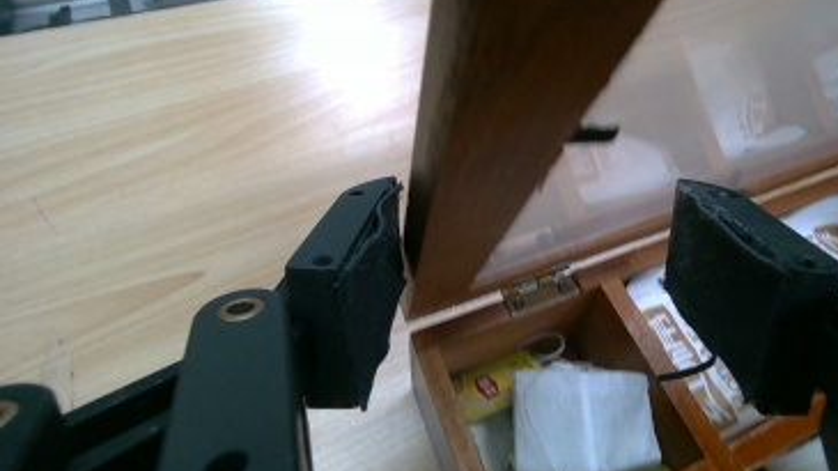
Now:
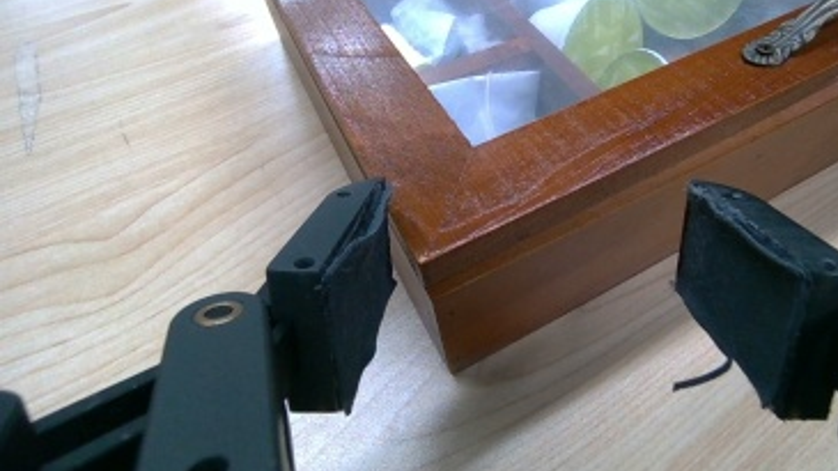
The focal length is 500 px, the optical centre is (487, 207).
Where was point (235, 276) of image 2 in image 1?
out of view
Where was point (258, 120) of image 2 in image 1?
out of view
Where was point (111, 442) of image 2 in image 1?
on the gripper
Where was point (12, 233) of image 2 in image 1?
out of view
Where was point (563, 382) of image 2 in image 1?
out of view
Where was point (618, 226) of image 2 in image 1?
out of view
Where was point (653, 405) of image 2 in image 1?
out of view
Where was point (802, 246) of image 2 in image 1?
on the gripper
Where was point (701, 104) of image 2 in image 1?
out of view
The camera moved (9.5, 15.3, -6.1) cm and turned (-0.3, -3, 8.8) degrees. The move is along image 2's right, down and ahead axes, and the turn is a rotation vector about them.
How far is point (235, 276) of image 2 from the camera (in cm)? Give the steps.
In image 1: out of view, so can't triangulate
Estimated depth ≈ 16.8 cm
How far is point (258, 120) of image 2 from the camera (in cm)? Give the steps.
In image 1: out of view, so can't triangulate
Estimated depth ≈ 21.1 cm
